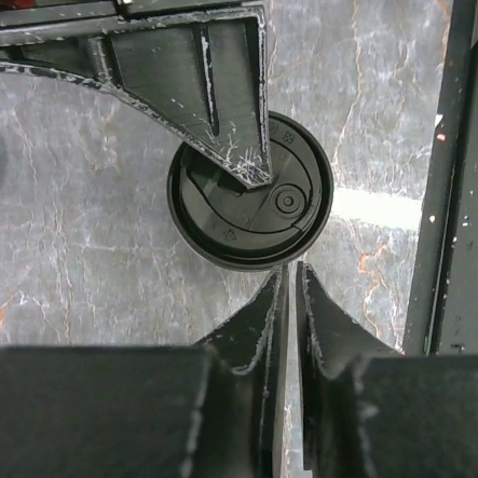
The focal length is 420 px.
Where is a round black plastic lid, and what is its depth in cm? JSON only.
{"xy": [258, 229], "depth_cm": 21.0}
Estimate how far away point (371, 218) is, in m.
0.324
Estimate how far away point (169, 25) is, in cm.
14.9
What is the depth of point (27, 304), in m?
0.309
